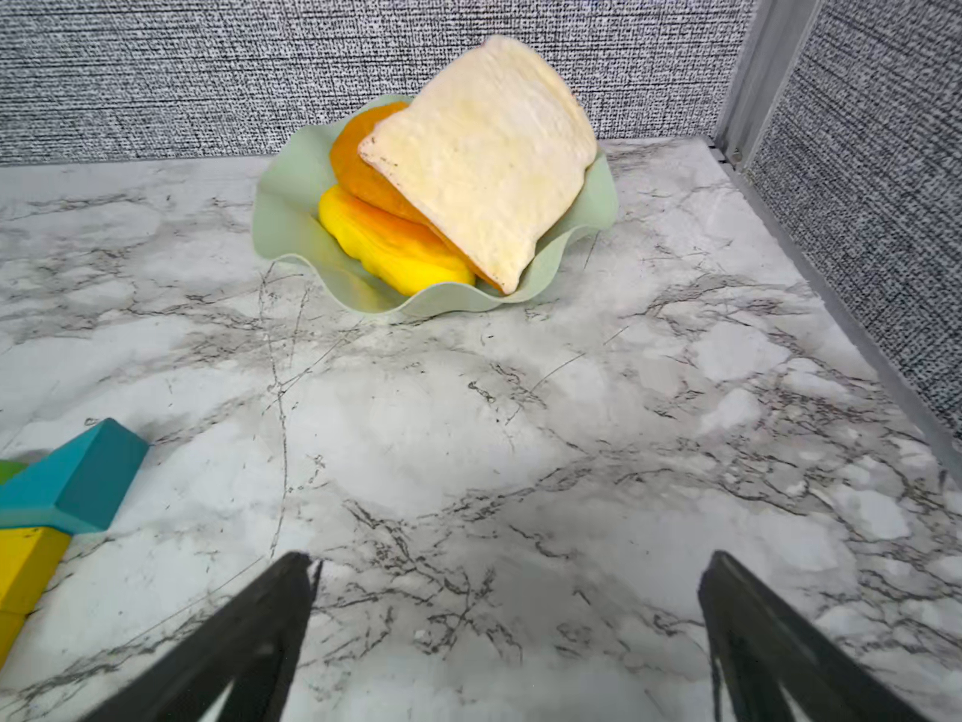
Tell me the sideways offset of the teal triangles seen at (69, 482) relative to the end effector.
left: 0.192 m
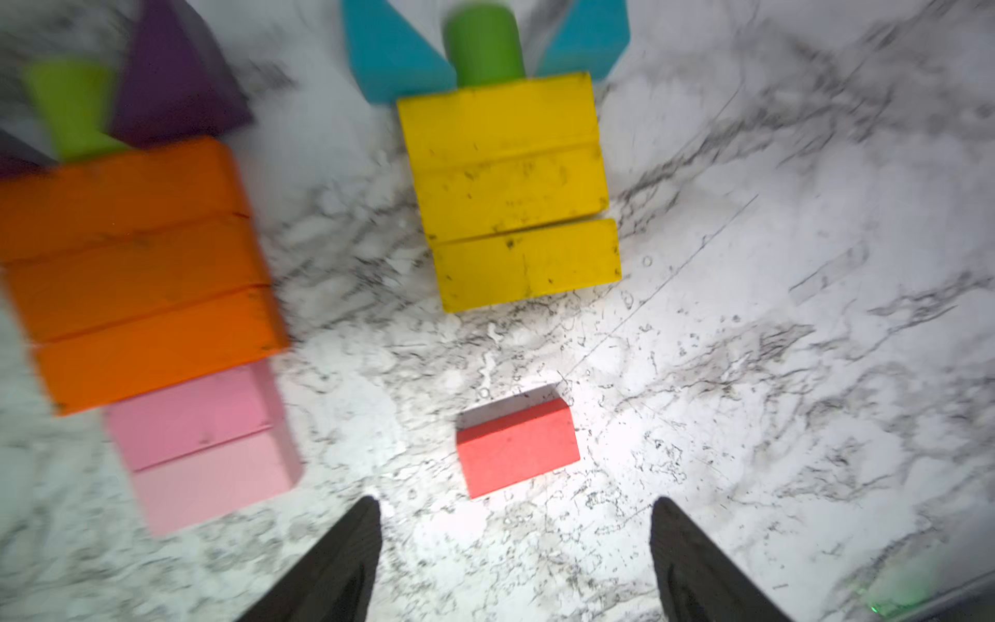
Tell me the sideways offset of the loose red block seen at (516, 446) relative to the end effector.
right: 0.005 m
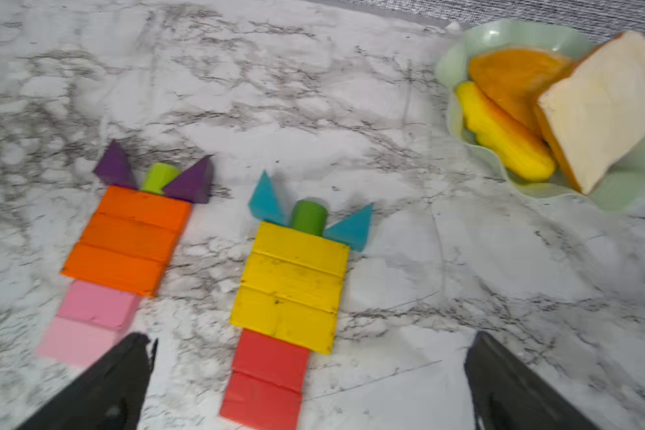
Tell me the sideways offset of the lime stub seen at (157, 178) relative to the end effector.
left: 0.167 m
